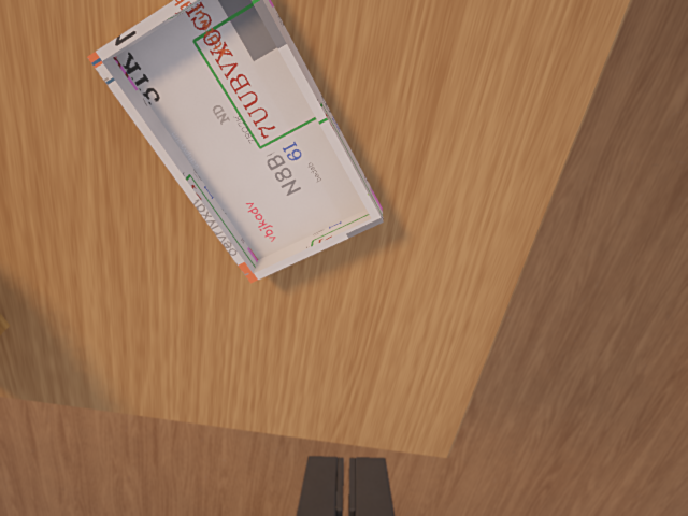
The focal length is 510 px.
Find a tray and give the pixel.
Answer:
[241,129]

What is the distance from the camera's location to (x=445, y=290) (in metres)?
0.286

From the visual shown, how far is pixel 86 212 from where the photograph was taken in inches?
10.53

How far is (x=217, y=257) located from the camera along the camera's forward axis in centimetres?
27.9

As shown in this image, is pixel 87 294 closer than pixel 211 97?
No

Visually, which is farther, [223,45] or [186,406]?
[186,406]

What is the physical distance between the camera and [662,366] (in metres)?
1.282

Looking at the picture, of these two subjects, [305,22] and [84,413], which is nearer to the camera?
[305,22]

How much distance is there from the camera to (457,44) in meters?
0.223

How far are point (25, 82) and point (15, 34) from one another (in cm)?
2.0

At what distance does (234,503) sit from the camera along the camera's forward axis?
5.224 feet

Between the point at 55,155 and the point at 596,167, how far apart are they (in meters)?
1.025

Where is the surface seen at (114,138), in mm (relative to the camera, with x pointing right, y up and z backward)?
(-111, 58, -247)

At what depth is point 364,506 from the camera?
114mm

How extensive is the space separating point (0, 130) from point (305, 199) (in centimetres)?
15.0

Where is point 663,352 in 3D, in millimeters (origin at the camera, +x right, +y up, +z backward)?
(787, -232, -1260)

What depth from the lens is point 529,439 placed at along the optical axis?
142.1cm

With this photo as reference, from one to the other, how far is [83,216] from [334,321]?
147 millimetres
